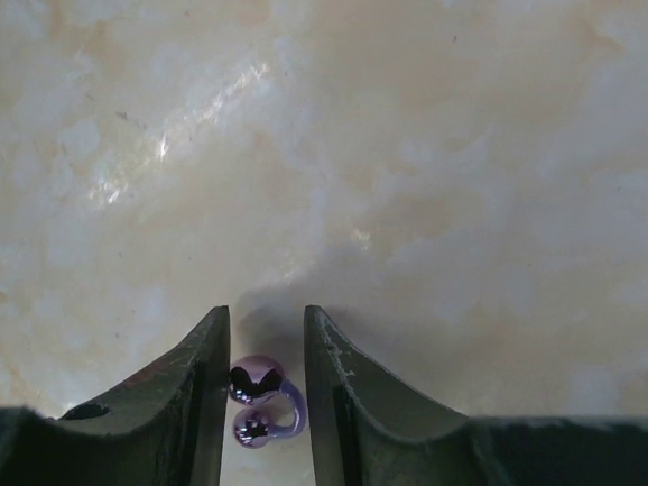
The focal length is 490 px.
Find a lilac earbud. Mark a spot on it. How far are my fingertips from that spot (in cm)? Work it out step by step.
Where the fingertips would meet: pixel (267, 316), depth ≈ 14.9 cm
Lilac earbud: pixel (258, 381), depth ≈ 13.8 cm
Ahead = object depth − fingertip depth = 13.8 − 14.9 = -1.1 cm
Right of the fingertips ≈ -0.2 cm
Down from the fingertips ≈ 1.7 cm
Straight-line distance = √(ahead² + right² + down²) = √((-1.1)² + (-0.2)² + 1.7²) = 2.0 cm
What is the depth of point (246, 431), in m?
0.136
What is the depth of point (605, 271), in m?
0.130
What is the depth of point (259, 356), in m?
0.148
